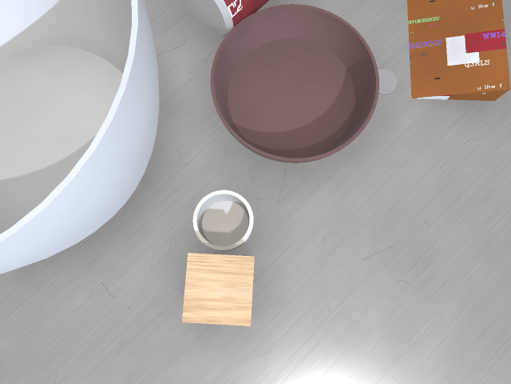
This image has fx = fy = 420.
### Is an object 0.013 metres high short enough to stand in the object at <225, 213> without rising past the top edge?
yes

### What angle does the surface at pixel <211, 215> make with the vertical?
90°

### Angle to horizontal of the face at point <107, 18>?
74°

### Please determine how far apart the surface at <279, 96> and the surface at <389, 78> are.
0.101 metres

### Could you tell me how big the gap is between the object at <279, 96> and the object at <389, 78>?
0.015 metres

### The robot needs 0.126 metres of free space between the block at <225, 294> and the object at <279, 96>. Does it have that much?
no

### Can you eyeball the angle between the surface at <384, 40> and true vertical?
90°

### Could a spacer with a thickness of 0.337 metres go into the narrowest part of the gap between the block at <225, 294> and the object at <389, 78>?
no

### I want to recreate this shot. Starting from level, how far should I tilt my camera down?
79°

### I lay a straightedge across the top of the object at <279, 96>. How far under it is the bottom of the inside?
0.032 metres

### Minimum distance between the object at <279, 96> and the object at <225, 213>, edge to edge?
0.035 metres

